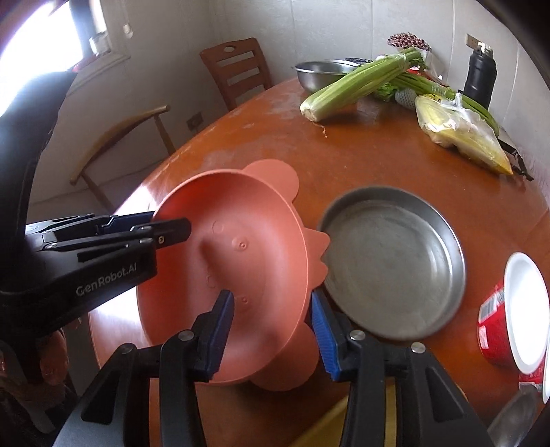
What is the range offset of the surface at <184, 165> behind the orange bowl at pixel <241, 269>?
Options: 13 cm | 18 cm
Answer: 13 cm
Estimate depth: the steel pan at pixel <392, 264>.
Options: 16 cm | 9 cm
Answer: 16 cm
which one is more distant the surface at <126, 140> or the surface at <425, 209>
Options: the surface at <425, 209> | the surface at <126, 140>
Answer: the surface at <126, 140>
